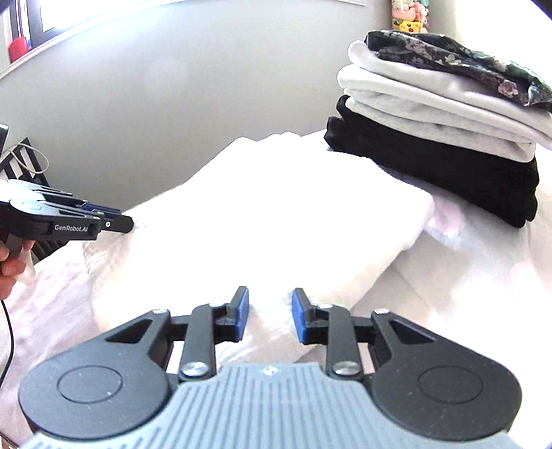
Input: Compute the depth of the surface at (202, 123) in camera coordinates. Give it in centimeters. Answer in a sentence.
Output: In this image, the depth of the surface at (202, 123) is roughly 104.4 cm.
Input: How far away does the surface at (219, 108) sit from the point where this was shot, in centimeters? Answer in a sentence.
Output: The distance between the camera and the surface at (219, 108) comes out to 104.6 cm.
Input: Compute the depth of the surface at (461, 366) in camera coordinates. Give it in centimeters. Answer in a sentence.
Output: The depth of the surface at (461, 366) is 4.8 cm.
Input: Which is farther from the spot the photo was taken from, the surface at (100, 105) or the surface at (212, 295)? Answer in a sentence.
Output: Between the surface at (100, 105) and the surface at (212, 295), the object deeper in the scene is the surface at (100, 105).
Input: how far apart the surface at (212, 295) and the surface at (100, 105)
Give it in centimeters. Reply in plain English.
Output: Straight-line distance, the surface at (212, 295) to the surface at (100, 105): 100.0 cm.
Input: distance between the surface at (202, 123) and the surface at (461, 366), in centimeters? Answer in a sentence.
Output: The Euclidean distance from the surface at (202, 123) to the surface at (461, 366) measures 117.8 cm.
